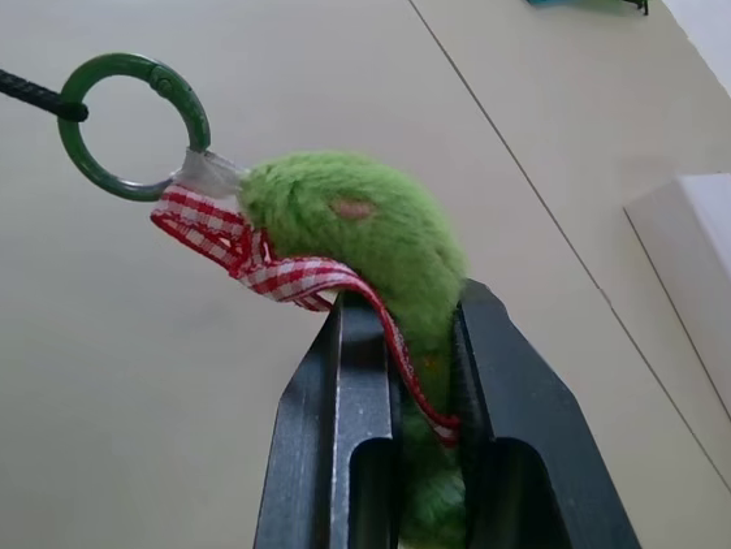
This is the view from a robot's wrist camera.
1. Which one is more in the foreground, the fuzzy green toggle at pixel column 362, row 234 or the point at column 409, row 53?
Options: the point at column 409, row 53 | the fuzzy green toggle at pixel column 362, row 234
the fuzzy green toggle at pixel column 362, row 234
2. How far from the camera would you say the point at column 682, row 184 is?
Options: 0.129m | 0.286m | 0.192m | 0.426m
0.286m
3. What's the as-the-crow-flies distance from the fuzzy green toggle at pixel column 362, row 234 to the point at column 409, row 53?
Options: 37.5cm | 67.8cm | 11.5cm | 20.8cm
20.8cm
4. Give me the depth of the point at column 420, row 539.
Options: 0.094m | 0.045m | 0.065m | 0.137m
0.065m
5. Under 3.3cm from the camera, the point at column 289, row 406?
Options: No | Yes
No
